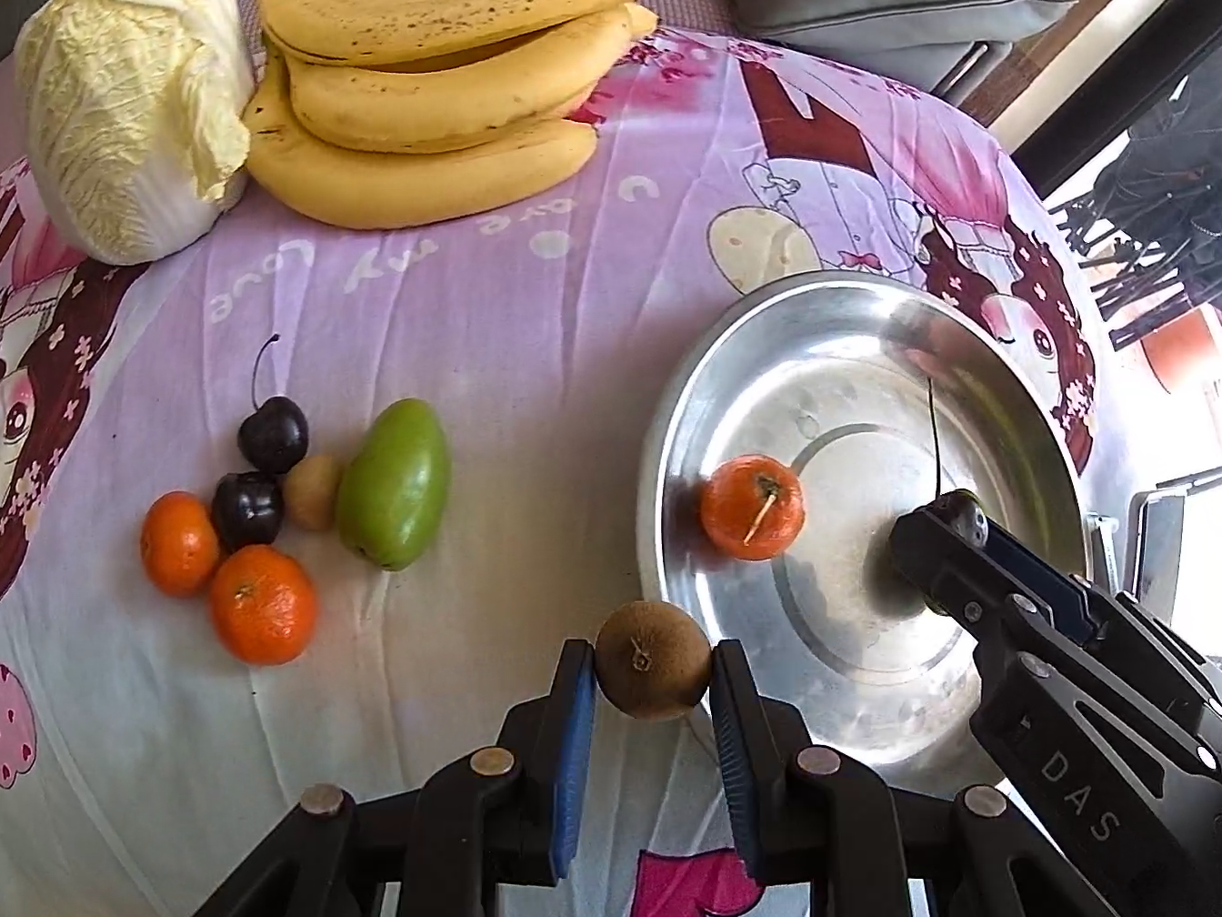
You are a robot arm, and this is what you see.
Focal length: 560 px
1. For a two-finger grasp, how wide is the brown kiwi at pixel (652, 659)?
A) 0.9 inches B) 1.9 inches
A
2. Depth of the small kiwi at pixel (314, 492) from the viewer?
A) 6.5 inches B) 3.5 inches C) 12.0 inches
A
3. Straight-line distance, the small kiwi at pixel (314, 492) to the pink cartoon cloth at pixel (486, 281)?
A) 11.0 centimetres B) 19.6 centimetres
A
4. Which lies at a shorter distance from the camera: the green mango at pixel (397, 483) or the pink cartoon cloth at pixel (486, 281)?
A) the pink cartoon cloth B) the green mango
B
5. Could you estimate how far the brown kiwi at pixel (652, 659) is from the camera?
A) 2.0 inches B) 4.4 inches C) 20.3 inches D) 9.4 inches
B
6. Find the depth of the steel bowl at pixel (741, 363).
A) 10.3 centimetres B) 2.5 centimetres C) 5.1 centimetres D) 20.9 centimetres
D
